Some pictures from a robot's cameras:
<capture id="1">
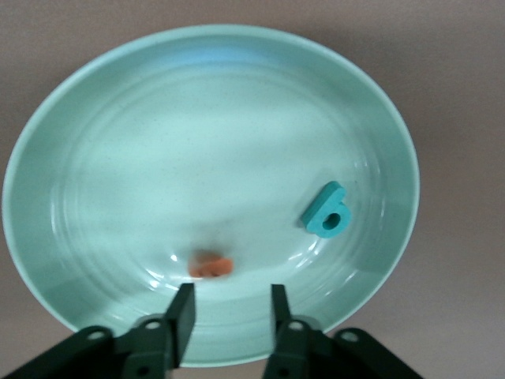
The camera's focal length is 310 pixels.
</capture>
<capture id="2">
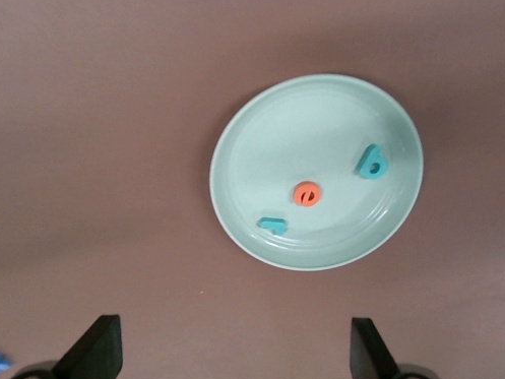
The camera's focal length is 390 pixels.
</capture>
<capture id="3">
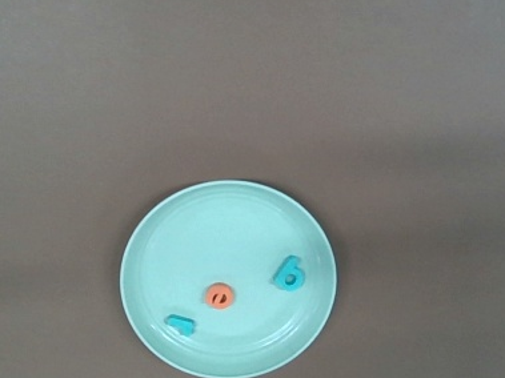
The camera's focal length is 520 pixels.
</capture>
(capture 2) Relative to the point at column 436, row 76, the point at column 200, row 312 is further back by 11.2 cm.
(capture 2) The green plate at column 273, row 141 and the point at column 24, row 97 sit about 22.1 cm from each other.
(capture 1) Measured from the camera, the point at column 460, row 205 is 19.8 cm away.
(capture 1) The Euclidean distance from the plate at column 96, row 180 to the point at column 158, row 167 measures 3.0 cm.
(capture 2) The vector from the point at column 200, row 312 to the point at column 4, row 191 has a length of 23.9 cm.
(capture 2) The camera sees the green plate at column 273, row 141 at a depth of 36.5 cm.
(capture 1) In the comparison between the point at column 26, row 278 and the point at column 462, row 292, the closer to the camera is the point at column 26, row 278.
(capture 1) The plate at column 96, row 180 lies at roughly 14.5 cm from the camera.
